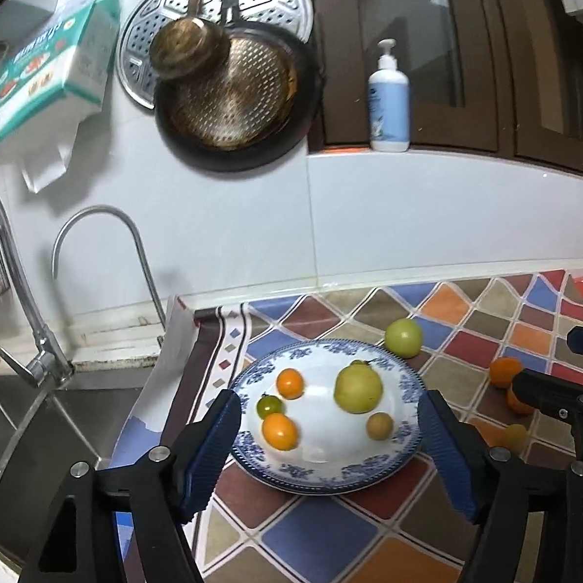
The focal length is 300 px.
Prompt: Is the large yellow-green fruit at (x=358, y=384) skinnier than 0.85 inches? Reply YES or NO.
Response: NO

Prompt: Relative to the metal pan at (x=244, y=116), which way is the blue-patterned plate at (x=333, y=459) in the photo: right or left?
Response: right

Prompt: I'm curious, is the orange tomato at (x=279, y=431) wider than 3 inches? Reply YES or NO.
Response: NO

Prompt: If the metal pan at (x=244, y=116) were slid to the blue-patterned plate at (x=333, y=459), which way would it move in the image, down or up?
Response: down

